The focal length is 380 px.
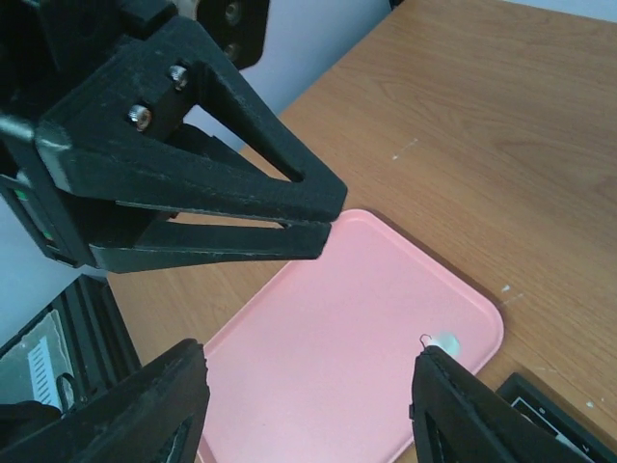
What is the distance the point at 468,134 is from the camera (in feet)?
1.464

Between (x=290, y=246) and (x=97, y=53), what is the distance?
0.081m

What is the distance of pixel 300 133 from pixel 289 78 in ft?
0.405

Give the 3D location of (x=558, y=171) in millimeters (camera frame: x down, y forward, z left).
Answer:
(-61, 383, -256)

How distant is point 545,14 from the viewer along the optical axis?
1.594 feet

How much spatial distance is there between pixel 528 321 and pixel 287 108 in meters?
0.449

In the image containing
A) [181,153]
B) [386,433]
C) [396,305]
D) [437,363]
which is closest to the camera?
[437,363]

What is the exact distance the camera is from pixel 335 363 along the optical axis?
14.85 inches

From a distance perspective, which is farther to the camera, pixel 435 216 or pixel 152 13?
pixel 435 216

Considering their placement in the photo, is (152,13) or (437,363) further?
(152,13)

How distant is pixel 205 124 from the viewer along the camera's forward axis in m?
0.578

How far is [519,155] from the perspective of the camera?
40.8 centimetres

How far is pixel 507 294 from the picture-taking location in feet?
1.139

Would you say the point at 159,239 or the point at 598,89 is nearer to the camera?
the point at 159,239

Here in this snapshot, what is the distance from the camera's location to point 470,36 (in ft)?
1.708

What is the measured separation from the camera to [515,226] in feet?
1.227

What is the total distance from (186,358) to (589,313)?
357 mm

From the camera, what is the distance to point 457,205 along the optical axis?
1.342 ft

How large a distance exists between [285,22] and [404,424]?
0.552 meters

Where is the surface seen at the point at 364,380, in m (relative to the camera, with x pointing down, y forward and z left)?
(0.142, 0.358, -0.053)

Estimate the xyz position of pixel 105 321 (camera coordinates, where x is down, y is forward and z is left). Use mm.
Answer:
(130, 538, 292)

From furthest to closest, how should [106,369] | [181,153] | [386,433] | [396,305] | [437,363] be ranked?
1. [106,369]
2. [396,305]
3. [386,433]
4. [181,153]
5. [437,363]

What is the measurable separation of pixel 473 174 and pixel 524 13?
264 mm
